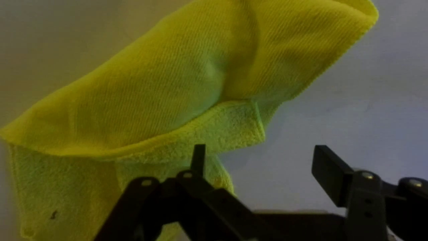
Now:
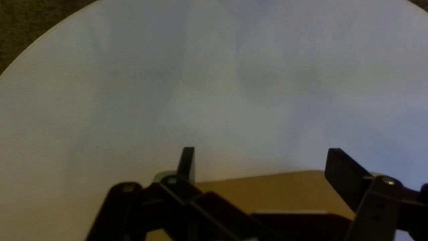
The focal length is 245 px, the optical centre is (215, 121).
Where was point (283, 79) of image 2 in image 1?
[350, 58]
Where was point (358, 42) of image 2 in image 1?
out of view
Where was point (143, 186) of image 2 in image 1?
on the gripper
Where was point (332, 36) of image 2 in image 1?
out of view
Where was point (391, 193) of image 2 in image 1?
on the gripper
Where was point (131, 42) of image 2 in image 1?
out of view
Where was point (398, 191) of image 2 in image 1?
on the gripper
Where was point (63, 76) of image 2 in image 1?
out of view
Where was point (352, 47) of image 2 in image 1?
out of view
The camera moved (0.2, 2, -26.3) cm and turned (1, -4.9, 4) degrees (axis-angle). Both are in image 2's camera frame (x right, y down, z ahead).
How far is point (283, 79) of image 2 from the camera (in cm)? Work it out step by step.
In image 1: (350, 58)
Lens distortion: small
Corrected for the turn = (350, 58) rotated by (-1, 4.9, -4) degrees = (373, 49)
Shift in x = 373 - 283 = 90 px
Pixels from centre = 373 - 215 = 158 px
Depth = (focal length · move right - pixels from centre · move ahead) / shift = (245 · 0.2 - 158 · (-26.3)) / 90 = (49 - (-4155.4)) / 90 = 4204.4 / 90 = 46.7 cm
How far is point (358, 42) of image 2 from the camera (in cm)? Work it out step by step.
In image 1: out of view, so can't triangulate
Depth ≈ 44.1 cm
